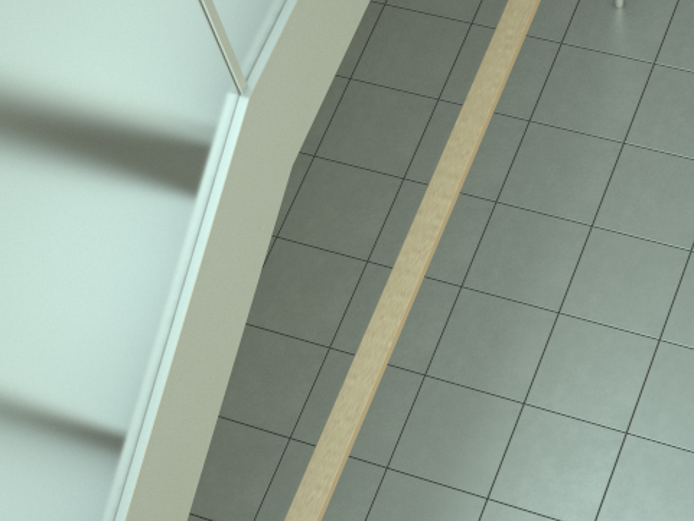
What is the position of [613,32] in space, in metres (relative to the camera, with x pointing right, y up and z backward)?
(0.90, 0.74, -4.32)

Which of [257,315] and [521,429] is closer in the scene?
[521,429]

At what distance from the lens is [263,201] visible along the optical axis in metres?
2.42

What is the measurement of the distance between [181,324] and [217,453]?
163 cm

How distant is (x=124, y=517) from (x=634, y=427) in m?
1.86

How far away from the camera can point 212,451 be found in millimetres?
3790

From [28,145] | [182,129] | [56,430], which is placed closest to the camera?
[28,145]

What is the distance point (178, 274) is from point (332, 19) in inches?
24.9

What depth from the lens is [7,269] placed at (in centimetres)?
177

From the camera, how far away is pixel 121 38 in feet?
6.32

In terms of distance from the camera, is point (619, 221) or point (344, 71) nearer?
point (619, 221)

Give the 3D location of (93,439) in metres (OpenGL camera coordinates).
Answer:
(-0.42, -0.30, -2.06)

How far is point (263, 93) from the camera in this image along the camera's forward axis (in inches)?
91.6

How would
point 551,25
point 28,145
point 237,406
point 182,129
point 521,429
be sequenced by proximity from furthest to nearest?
point 551,25, point 237,406, point 521,429, point 182,129, point 28,145

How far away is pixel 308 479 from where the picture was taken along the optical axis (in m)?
2.74

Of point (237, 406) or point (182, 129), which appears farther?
point (237, 406)

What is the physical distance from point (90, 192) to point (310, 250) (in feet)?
7.21

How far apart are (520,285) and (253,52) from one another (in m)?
1.78

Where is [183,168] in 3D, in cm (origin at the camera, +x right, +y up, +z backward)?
(-27, 14, -216)

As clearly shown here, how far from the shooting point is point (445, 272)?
396 cm

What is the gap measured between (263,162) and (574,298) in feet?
5.57

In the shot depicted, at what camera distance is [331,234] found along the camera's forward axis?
4120 mm

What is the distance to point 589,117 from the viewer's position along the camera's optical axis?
416cm
